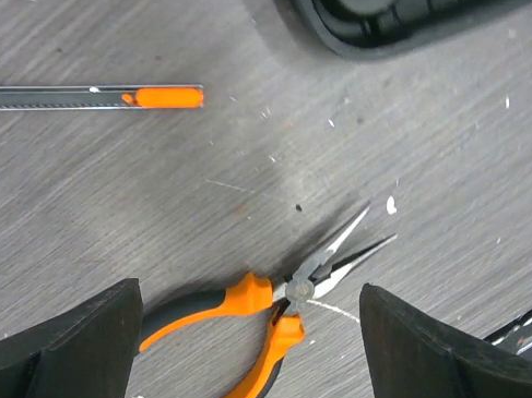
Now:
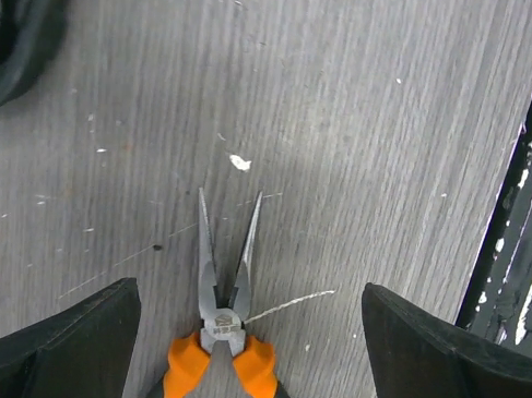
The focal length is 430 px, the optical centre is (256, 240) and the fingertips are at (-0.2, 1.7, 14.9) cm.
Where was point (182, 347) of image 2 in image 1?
[264, 284]
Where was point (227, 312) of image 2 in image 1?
[310, 286]
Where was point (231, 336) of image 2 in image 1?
[295, 302]
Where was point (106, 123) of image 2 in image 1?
[350, 112]
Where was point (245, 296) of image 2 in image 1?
[329, 285]
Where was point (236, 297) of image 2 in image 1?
[323, 281]
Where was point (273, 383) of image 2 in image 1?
[284, 352]
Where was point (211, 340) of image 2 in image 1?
[282, 294]
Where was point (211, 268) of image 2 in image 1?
[329, 254]
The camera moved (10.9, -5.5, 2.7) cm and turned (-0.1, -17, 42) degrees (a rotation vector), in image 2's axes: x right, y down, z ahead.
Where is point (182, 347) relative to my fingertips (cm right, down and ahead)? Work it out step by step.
Match in image 1: (264, 284)
Lens distortion: small
Corrected for the turn = (264, 284) rotated by (0.1, 17, -42) degrees = (414, 221)
Shift in x = 414 - 182 = 232 px
Pixels from centre = 414 - 256 = 158 px
Depth = (focal length * move right - pixels from centre * move ahead) / shift = (430 * 10.9 - 158 * 2.7) / 232 = (4687 - 426.6) / 232 = 4260.4 / 232 = 18.4 cm
Right of the camera = (x - centre x) * depth / focal length = (182 - 256) * 18.4 / 430 = -3.2 cm
Down from the camera = (y - centre y) * depth / focal length = (347 - 240) * 18.4 / 430 = 4.6 cm
Offset = (right, down, depth) - fingertips = (-3.2, 4.6, 18.4) - (-0.2, 1.7, 14.9) = (-3.0, 2.9, 3.5) cm
If I closed now, would that point be between the fingertips? no
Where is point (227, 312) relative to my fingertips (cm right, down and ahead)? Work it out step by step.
Match in image 1: (310, 286)
Lens distortion: small
Corrected for the turn = (310, 286) rotated by (0.1, 17, -42) degrees = (456, 189)
Shift in x = 456 - 227 = 229 px
Pixels from centre = 456 - 256 = 200 px
Depth = (focal length * move right - pixels from centre * move ahead) / shift = (430 * 10.9 - 200 * 2.7) / 229 = (4687 - 540) / 229 = 4147 / 229 = 18.1 cm
Right of the camera = (x - centre x) * depth / focal length = (227 - 256) * 18.1 / 430 = -1.2 cm
Down from the camera = (y - centre y) * depth / focal length = (312 - 240) * 18.1 / 430 = 3.0 cm
Offset = (right, down, depth) - fingertips = (-1.2, 3.0, 18.1) - (-0.2, 1.7, 14.9) = (-1.0, 1.3, 3.2) cm
If I closed now, would that point be between the fingertips? no
